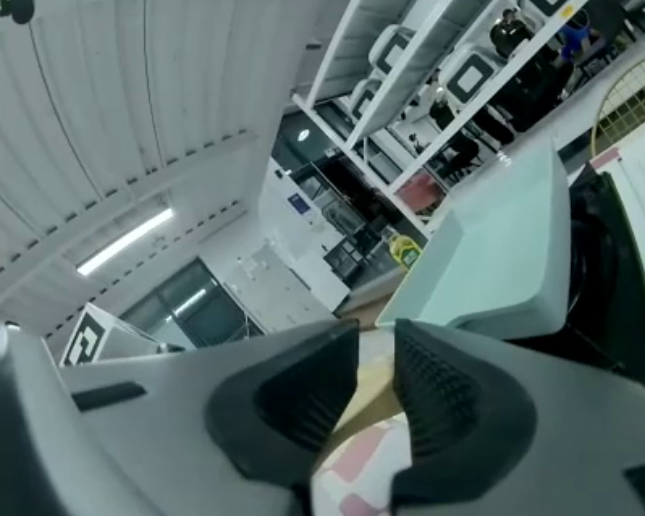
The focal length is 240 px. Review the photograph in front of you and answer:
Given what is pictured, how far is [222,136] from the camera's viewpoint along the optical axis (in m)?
2.776

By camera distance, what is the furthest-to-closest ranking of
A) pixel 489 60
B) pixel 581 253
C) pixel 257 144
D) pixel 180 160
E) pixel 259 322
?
pixel 259 322 > pixel 257 144 > pixel 180 160 > pixel 489 60 > pixel 581 253

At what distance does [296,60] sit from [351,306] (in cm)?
340.6

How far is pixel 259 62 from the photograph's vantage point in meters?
2.053

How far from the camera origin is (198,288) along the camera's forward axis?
4.406 meters

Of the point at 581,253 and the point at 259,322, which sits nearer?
the point at 581,253

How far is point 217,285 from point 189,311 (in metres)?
0.654

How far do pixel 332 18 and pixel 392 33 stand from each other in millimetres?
3998

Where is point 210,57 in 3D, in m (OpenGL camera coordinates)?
(-1.086, 1.669, -1.677)

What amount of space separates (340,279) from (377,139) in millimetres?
4234

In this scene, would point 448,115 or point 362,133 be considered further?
point 448,115

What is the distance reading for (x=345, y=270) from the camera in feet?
15.598

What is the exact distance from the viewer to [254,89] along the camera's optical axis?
2.389 metres

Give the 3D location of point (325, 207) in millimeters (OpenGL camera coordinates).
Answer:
(52, 1089, -5316)

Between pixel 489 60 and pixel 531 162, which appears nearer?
pixel 531 162

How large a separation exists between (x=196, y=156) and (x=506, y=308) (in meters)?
3.247

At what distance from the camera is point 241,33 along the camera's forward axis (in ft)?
5.274

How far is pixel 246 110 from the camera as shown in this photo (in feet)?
8.653

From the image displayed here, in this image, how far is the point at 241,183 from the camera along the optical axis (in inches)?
163.62

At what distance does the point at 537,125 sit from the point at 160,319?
215.53 inches

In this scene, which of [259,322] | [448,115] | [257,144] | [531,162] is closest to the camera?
[531,162]

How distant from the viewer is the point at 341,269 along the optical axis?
474.5 cm

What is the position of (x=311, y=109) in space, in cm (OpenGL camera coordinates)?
(-11.9, 104.9, -155.6)
